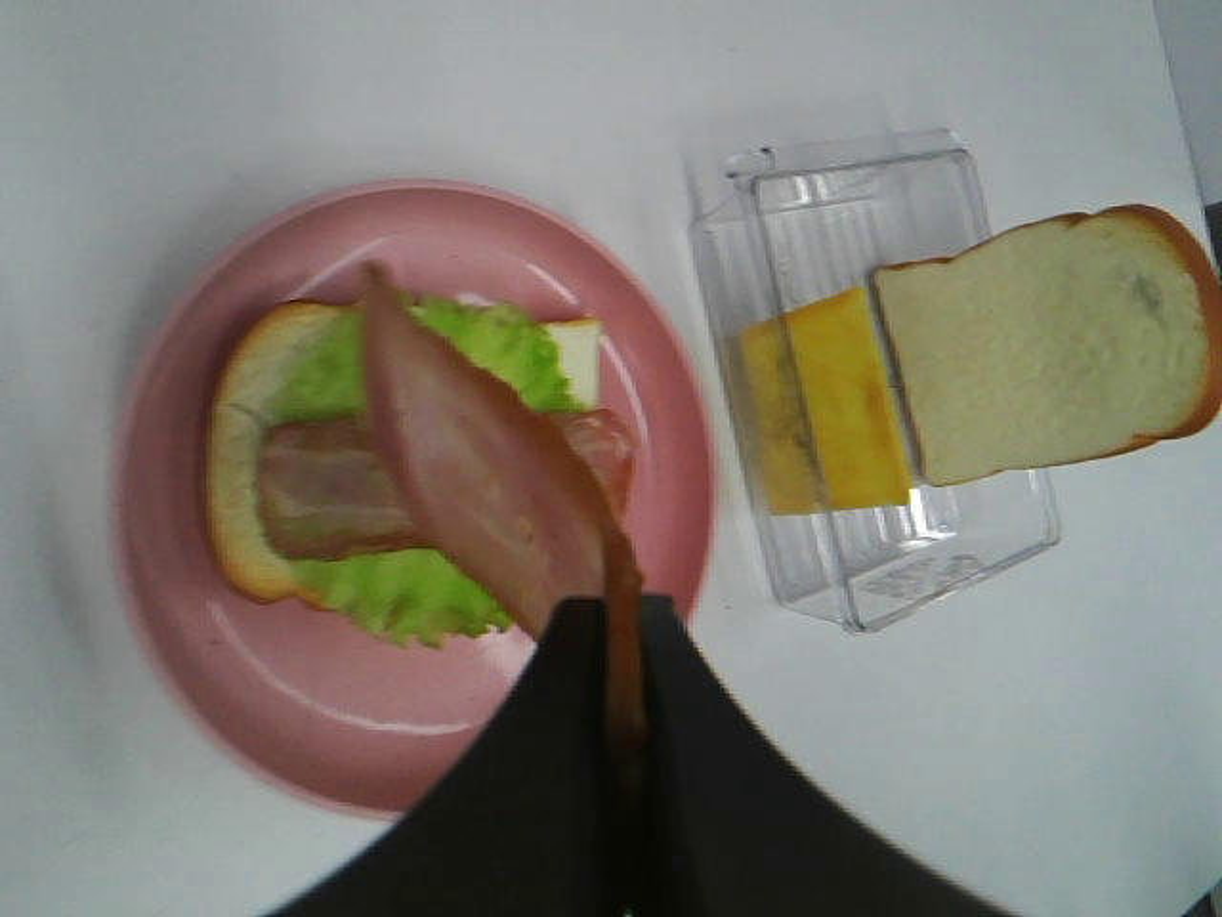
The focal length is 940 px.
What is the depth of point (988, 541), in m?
0.444
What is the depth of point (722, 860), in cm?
6.5
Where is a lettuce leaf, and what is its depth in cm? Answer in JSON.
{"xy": [396, 593], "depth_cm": 29.8}
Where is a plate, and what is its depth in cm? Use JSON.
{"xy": [340, 715], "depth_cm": 30.5}
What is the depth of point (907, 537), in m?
0.451
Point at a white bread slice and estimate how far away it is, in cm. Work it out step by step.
Position in the image: (1054, 344)
Opposite edges: (1030, 223), (1091, 456)
Size in the image = √((1091 − 1030)² + (456 − 223)²) = 241 px
True size ≈ 9.9 cm
Depth = focal length × true size ÷ size in the image = 940 × 9.9 ÷ 241 = 38.6 cm
